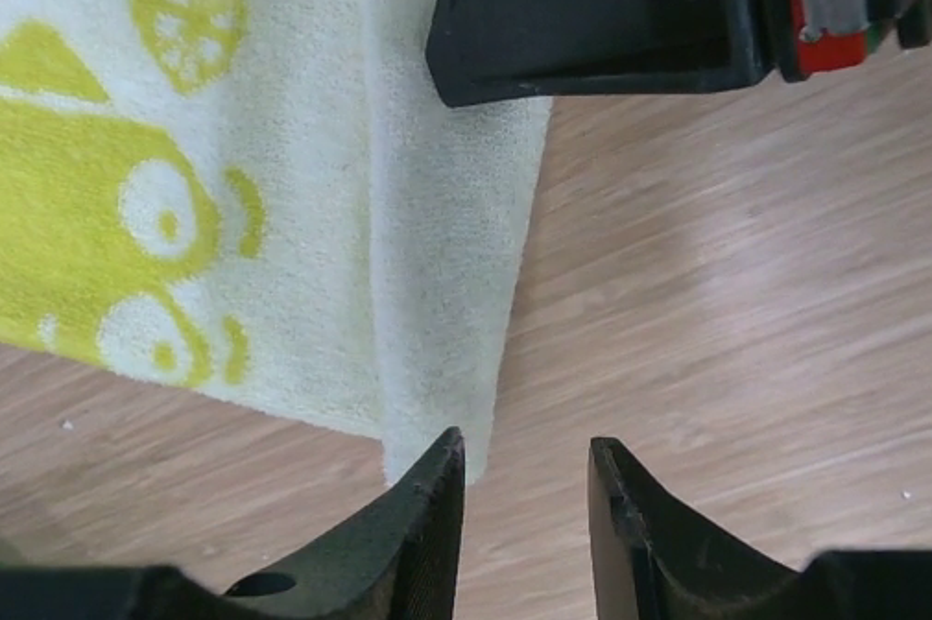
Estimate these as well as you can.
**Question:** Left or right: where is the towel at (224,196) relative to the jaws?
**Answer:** left

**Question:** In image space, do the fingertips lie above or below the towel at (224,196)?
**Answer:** below

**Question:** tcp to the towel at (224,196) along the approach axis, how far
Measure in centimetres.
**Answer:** 6.3

